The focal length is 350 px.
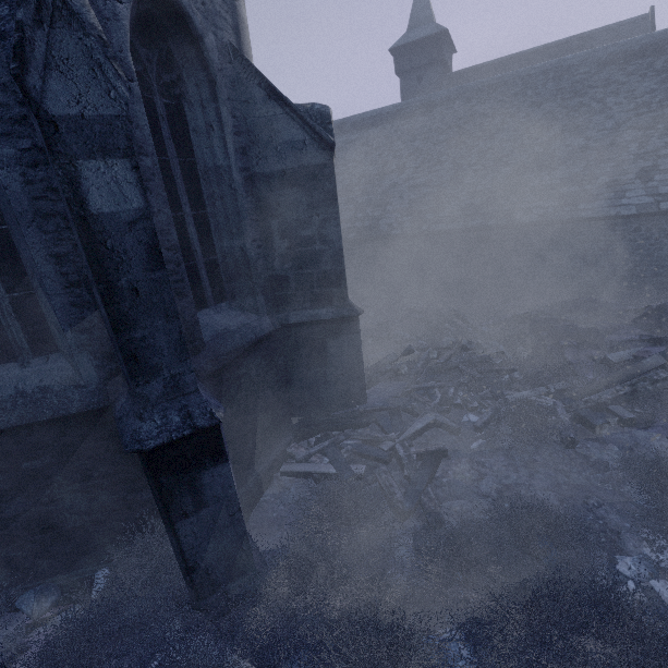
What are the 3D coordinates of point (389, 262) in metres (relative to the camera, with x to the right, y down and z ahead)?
(2.40, -3.09, 15.09)

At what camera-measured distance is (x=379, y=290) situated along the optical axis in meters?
15.7

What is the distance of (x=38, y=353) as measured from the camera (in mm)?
3861

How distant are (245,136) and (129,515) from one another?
513cm

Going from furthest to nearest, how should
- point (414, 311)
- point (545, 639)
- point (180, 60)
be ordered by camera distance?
1. point (414, 311)
2. point (180, 60)
3. point (545, 639)

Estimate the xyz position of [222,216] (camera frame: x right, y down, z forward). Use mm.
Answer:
(-1574, -1661, 4980)

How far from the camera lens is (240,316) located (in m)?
5.30

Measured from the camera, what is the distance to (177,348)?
2966 millimetres

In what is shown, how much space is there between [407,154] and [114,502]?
17423mm

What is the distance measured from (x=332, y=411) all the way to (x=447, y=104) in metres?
17.6

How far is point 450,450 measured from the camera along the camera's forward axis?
5640 millimetres

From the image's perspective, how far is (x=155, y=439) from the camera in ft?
9.26

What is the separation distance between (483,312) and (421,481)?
27.0 ft

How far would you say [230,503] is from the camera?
11.2ft

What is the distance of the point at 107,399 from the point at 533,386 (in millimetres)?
7231

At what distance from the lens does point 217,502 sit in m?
3.33

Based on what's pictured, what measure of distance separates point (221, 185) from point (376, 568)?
5.15 meters

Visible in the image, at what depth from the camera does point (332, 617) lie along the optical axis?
10.7 ft

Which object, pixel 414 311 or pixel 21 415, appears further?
pixel 414 311

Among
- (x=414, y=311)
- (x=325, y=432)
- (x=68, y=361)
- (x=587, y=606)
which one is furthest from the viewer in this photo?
(x=414, y=311)

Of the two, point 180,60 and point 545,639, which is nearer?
point 545,639

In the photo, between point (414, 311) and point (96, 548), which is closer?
point (96, 548)

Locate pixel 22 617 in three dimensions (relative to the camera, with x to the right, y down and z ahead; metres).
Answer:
(-3.40, 3.10, 3.79)
